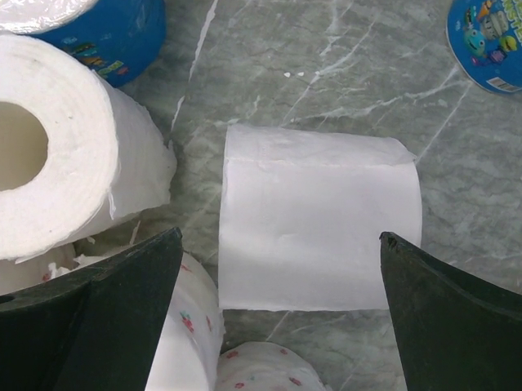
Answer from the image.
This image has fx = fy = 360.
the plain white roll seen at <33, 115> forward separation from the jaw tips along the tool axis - 1.9 inches.
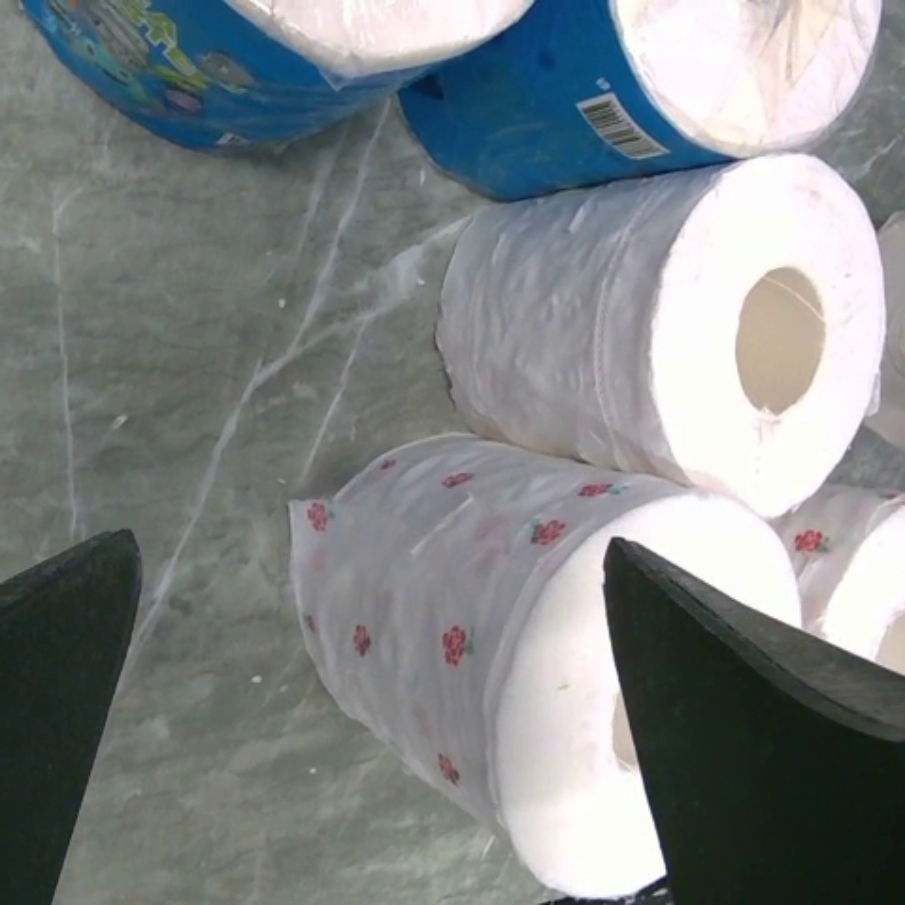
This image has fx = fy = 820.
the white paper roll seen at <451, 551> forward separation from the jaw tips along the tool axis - 1.4 inches.
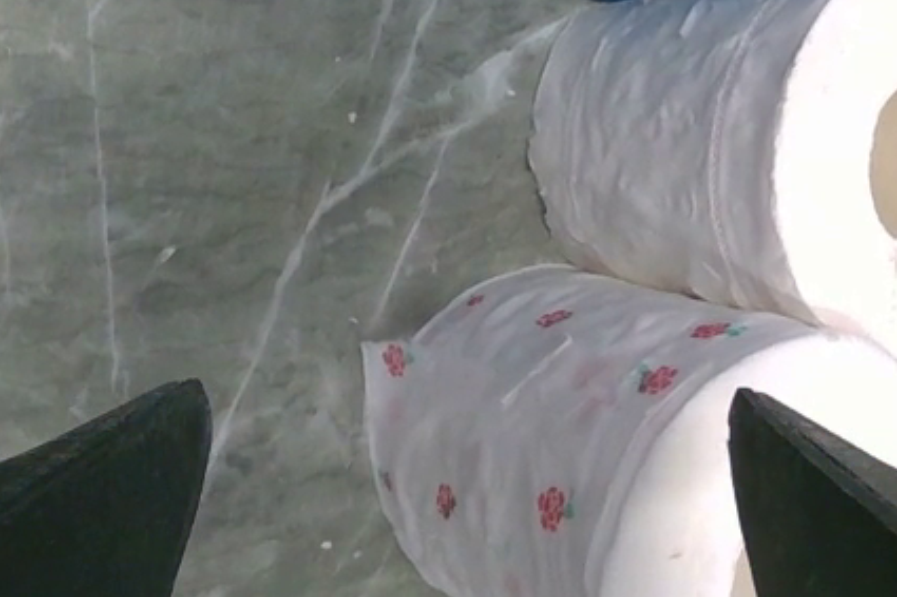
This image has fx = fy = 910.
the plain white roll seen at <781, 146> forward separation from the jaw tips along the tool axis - 2.9 inches.
